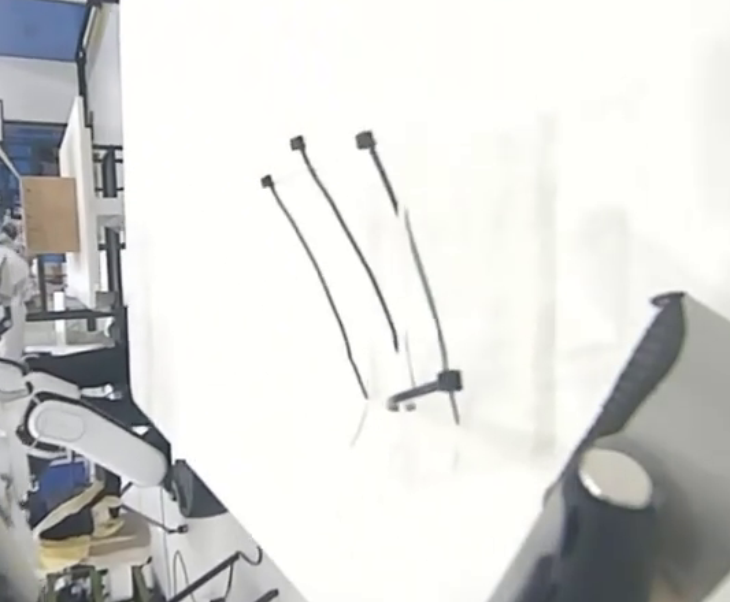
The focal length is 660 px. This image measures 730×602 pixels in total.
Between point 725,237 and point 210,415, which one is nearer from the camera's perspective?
point 725,237

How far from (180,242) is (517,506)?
419mm

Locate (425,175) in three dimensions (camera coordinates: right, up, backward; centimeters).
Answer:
(2.1, 4.4, -22.3)

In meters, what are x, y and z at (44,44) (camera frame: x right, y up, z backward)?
(-2.301, 1.872, -4.245)

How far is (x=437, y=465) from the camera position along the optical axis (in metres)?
0.222

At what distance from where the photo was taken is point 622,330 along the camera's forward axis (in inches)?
6.21

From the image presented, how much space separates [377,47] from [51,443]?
1.999 metres

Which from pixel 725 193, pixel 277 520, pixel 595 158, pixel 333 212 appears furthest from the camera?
pixel 277 520

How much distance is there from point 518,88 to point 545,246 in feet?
0.151

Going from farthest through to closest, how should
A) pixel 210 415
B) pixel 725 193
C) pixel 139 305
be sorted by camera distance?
pixel 139 305 → pixel 210 415 → pixel 725 193

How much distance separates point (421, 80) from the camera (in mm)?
222

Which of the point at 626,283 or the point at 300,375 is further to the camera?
the point at 300,375

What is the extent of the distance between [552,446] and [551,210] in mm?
64

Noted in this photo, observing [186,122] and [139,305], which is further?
[139,305]

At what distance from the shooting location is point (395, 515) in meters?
0.247

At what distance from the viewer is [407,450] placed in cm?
23.8

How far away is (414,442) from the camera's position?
0.234 m

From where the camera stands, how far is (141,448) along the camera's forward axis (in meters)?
1.958

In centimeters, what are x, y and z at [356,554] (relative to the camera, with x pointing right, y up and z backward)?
(-0.3, -11.1, -27.3)

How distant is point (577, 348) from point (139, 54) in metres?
0.656

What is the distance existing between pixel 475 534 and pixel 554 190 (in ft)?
0.360

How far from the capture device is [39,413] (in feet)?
5.968

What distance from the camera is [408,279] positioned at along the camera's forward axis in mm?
234
